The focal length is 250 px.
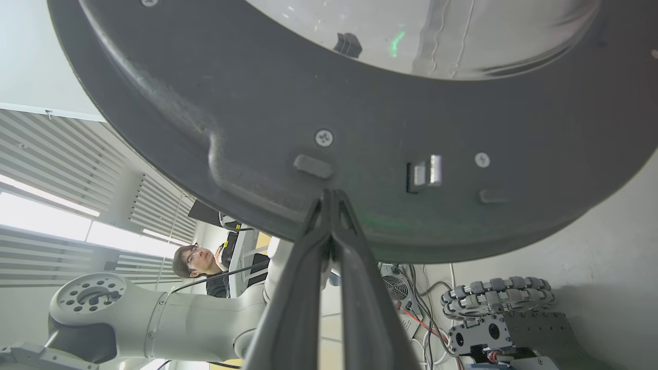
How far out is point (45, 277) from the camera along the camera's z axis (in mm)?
1759
